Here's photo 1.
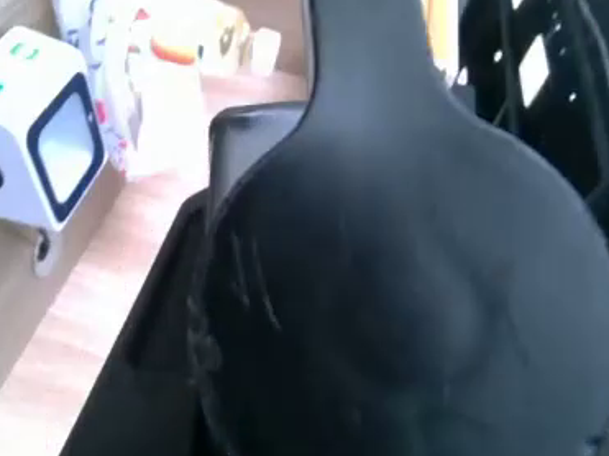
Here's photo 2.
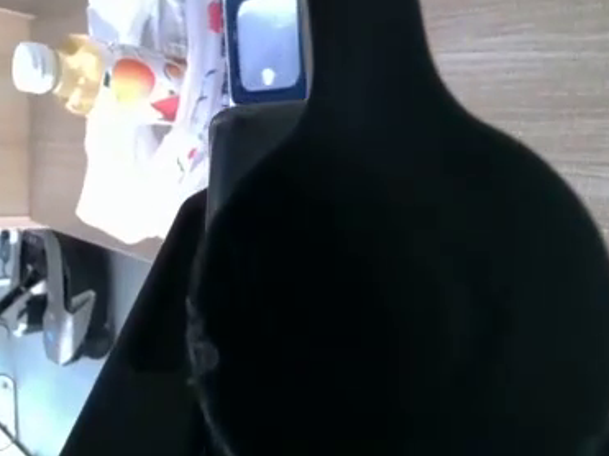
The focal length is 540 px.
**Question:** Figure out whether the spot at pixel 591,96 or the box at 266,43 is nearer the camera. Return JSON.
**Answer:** {"result": "spot at pixel 591,96"}

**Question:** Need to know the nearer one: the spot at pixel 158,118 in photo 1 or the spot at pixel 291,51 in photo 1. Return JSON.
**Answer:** {"result": "spot at pixel 158,118 in photo 1"}

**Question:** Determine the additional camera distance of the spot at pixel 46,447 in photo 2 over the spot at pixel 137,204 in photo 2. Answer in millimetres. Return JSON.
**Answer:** {"result_mm": 1910}

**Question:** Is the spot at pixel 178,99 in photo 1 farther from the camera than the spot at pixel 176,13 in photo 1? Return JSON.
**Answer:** {"result": true}

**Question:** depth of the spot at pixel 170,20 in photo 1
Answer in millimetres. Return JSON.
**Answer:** {"result_mm": 444}

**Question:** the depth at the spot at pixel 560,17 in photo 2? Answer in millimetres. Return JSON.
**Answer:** {"result_mm": 336}

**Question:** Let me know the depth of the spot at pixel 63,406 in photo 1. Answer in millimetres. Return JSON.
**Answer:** {"result_mm": 492}

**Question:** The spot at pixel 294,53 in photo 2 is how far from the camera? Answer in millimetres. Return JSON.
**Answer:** {"result_mm": 382}

